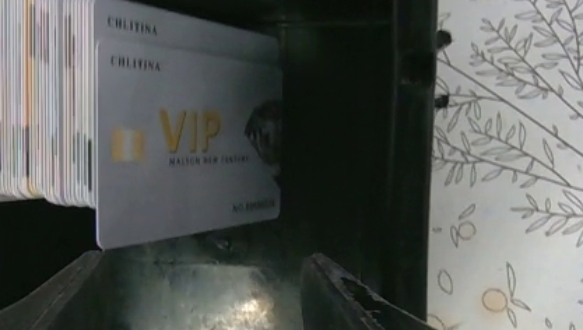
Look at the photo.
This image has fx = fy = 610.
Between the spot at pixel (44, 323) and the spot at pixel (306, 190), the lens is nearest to the spot at pixel (44, 323).
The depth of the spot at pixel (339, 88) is 0.218 meters.
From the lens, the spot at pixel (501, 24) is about 0.217 meters away.
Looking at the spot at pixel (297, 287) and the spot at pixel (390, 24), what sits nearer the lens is the spot at pixel (390, 24).
